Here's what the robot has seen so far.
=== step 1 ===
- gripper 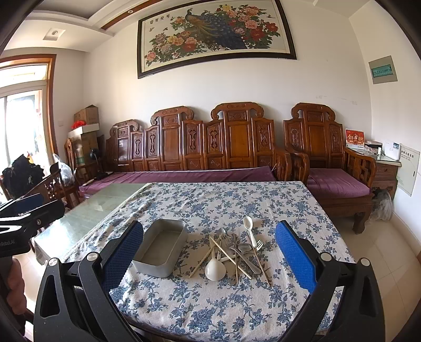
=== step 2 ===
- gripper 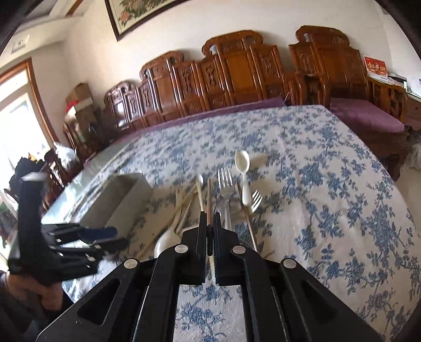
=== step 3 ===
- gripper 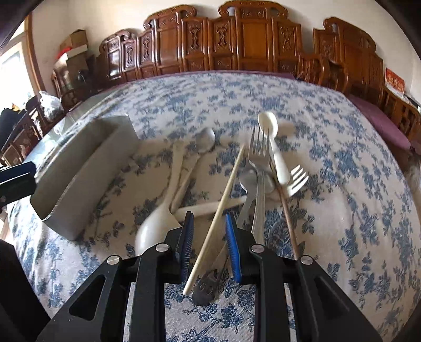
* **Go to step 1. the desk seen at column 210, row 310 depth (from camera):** 27 cm
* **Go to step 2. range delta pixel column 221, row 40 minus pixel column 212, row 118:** 28 cm
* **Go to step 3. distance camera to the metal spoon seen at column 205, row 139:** 24 cm
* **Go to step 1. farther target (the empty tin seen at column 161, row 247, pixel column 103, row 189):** pixel column 103, row 189
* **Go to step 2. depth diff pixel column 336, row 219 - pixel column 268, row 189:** -10 cm
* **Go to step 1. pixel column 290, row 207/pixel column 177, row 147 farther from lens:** pixel column 177, row 147
